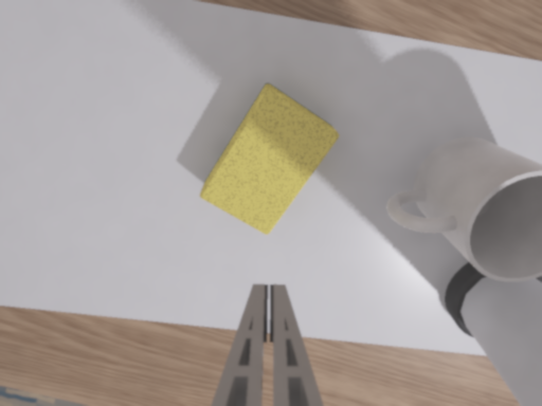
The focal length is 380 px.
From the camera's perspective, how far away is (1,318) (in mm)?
373

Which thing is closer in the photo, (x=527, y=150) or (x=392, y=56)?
(x=392, y=56)

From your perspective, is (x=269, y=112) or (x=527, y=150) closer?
(x=269, y=112)

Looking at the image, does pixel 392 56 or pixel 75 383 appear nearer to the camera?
pixel 392 56

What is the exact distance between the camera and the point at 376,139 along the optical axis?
31.4 centimetres

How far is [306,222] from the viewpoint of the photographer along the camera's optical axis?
0.342 meters

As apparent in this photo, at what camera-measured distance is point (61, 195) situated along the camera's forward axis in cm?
32.5

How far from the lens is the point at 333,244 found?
13.82 inches

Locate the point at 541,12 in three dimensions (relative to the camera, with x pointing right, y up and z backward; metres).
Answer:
(0.198, 0.140, -0.282)

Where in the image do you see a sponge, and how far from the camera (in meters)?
[268, 160], 0.286 meters

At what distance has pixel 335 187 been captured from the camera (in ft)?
1.081

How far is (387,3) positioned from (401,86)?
60mm

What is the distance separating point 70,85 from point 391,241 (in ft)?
0.973

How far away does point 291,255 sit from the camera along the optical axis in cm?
35.4

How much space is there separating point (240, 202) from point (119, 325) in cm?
19.4

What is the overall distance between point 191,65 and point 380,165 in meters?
0.172

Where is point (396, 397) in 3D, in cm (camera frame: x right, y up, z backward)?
(14.0, -21.7, -42.9)

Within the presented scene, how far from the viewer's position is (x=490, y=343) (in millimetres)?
311
